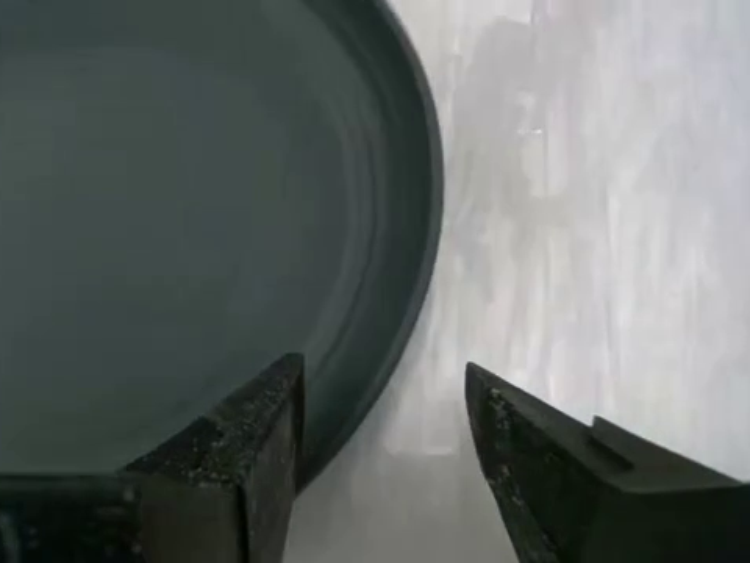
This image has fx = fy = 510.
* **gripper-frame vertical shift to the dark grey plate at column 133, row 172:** 0.034 m up
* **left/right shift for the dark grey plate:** 0.069 m to the left
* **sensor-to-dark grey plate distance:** 0.151 m
